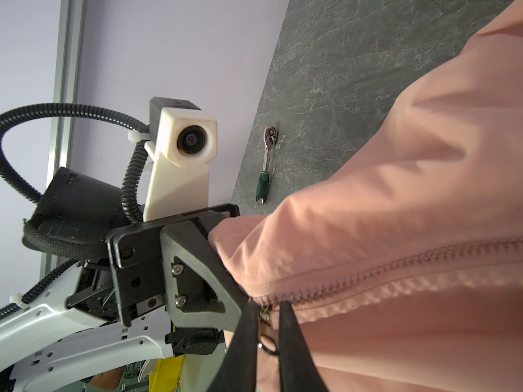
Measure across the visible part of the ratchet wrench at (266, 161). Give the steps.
True span ≈ 15.5 cm
Edge pixels: (261, 204), (272, 126)
Span in the image = √((272 - 261)² + (204 - 126)²) = 79 px
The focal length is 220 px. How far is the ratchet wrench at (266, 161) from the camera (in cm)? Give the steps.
Distance from the camera = focal length × true span / span in the image = 220 × 15.5 / 79 = 43.2 cm
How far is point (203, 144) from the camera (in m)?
0.15
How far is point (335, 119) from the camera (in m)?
0.33
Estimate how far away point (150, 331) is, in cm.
34.7
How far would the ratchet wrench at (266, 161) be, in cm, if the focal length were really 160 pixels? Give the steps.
Distance from the camera = focal length × true span / span in the image = 160 × 15.5 / 79 = 31.4 cm
